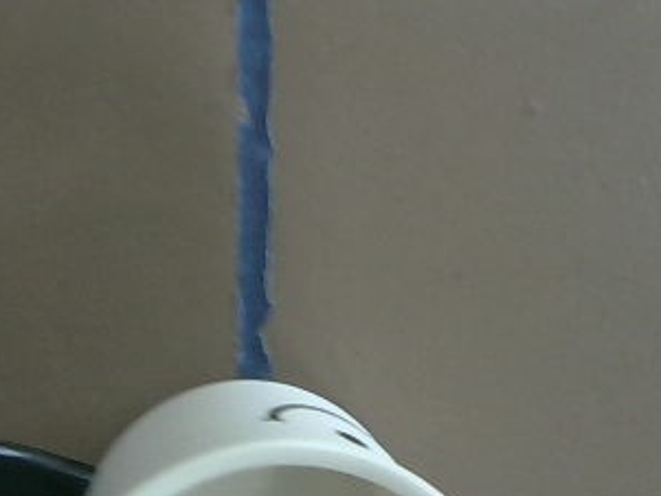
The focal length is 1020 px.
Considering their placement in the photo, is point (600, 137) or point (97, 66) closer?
point (97, 66)

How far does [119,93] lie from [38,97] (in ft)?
0.07

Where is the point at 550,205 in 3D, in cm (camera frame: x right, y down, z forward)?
(6.3, -1.2, 29.0)

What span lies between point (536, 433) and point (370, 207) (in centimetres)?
8.1

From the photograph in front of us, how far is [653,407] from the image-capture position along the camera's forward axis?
30.0 centimetres

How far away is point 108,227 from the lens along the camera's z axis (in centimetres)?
27.1

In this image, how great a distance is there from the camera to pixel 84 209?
0.884 feet

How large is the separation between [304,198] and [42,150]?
7.0 centimetres

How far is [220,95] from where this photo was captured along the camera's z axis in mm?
273

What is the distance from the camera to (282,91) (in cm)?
27.5

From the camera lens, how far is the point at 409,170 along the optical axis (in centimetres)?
28.3

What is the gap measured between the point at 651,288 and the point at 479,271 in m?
0.05

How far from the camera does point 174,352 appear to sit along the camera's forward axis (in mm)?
276

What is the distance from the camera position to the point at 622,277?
0.970 ft

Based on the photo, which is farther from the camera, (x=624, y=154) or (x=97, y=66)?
(x=624, y=154)

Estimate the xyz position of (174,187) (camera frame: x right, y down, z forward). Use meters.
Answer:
(-0.042, -0.016, 0.273)

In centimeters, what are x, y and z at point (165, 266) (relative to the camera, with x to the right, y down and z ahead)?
(-4.4, 0.5, 27.4)

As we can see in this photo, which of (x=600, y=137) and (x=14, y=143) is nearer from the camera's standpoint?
(x=14, y=143)

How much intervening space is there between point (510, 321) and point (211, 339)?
84mm

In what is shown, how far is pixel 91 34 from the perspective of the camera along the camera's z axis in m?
0.27

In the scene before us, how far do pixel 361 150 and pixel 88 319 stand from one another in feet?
0.28
